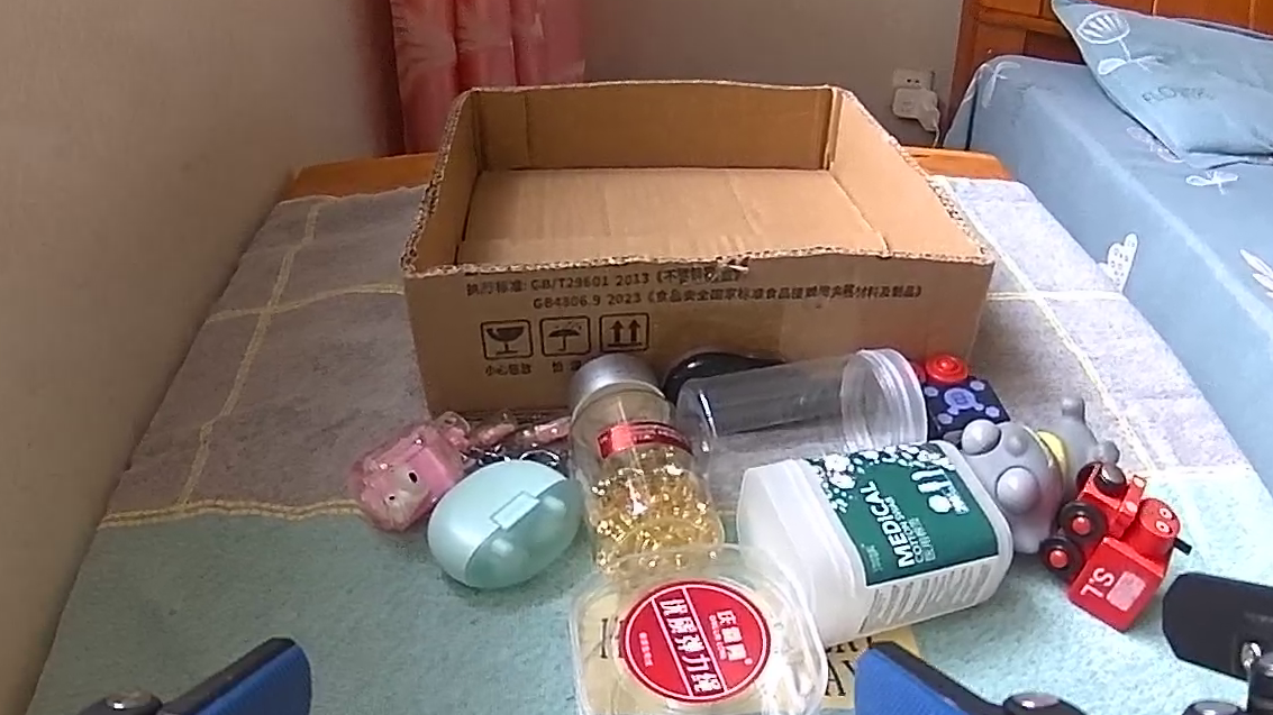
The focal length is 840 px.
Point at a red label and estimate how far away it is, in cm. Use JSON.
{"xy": [699, 685], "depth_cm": 22.7}
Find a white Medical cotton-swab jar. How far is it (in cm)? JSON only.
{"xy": [876, 544], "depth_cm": 25.8}
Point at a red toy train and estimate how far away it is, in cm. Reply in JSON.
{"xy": [1112, 556], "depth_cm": 25.9}
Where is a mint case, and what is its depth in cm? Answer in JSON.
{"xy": [502, 530], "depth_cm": 29.8}
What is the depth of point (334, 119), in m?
0.691
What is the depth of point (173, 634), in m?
0.289
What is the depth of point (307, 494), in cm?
34.1
